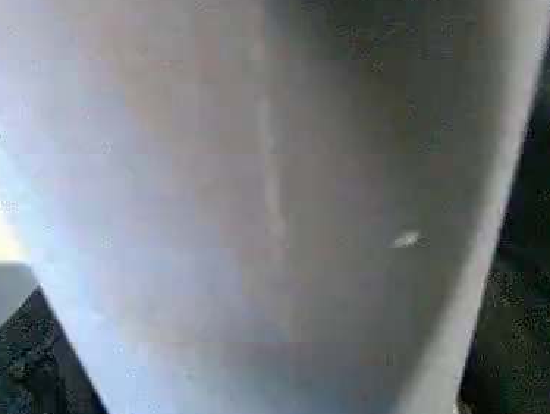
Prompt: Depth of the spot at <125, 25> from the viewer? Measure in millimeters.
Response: 40 millimeters

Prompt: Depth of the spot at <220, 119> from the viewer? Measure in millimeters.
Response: 44 millimeters

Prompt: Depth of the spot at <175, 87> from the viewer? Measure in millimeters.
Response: 42 millimeters

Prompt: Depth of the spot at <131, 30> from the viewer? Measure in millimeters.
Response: 40 millimeters

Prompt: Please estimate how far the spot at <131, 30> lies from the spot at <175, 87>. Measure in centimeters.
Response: 0.5 centimeters

